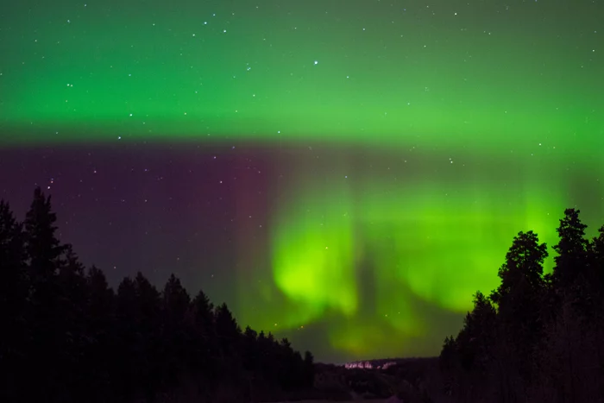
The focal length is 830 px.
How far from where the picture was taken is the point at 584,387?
1232 inches

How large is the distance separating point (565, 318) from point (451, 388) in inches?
1117

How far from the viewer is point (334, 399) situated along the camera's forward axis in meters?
79.7

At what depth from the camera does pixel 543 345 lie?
136 ft

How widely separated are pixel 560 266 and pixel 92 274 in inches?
1403

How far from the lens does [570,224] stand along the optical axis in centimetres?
5438

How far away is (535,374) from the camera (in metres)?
36.8

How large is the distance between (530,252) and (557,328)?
28476 mm

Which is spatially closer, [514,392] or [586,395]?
[586,395]

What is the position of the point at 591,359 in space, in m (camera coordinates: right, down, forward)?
(10.98, 5.99, 31.52)

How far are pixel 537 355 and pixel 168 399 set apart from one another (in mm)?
24926

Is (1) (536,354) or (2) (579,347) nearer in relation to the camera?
(2) (579,347)

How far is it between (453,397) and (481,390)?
4.94 m

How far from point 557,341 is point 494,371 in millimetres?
8851

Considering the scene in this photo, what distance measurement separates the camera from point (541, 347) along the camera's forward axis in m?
42.4

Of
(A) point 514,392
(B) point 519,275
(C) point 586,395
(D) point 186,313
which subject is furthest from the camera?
(D) point 186,313

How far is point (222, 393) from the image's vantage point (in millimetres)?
57031

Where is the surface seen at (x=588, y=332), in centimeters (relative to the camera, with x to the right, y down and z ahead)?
(1145, 523, 3316)

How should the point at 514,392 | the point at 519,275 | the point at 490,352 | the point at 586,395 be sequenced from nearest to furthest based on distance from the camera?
1. the point at 586,395
2. the point at 514,392
3. the point at 490,352
4. the point at 519,275

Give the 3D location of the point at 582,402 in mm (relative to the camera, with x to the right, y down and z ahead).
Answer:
(10445, 7477, 30906)

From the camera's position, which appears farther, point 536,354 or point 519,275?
point 519,275

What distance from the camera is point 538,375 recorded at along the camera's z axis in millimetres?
35781

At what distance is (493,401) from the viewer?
39.8 m
